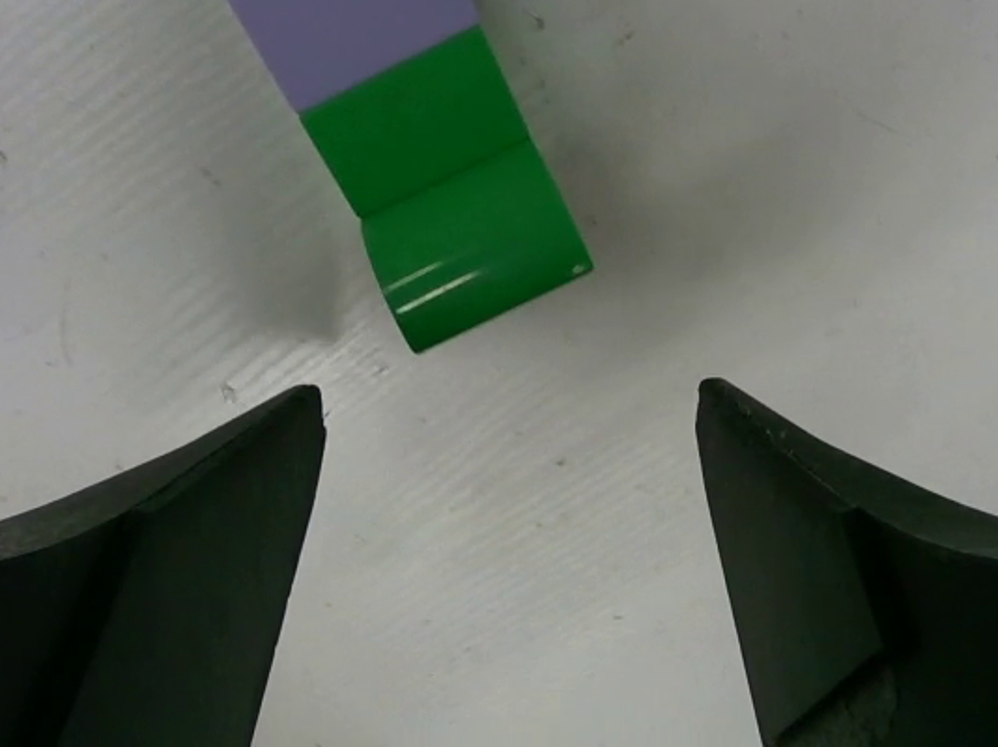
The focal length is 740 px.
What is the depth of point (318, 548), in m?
0.195
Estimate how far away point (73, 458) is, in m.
0.172
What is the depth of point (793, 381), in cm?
19.4
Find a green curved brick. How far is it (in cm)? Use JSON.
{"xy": [432, 116], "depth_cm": 11.7}
